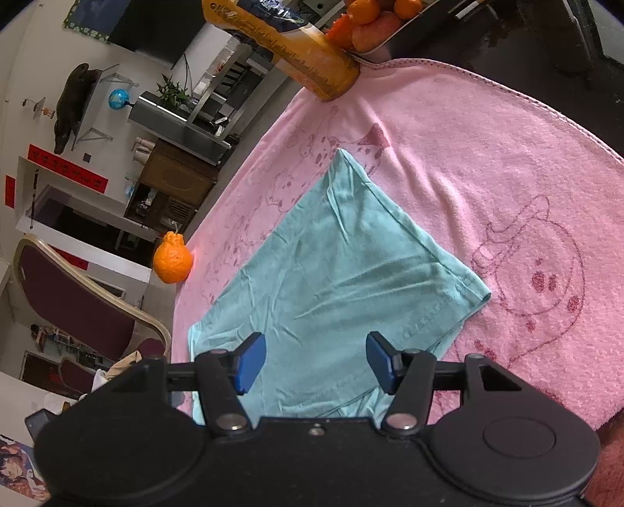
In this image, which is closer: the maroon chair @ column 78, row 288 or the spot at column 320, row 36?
The spot at column 320, row 36
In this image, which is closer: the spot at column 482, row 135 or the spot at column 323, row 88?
The spot at column 482, row 135
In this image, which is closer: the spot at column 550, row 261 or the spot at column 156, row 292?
The spot at column 550, row 261
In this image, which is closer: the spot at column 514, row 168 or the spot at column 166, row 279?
The spot at column 514, row 168
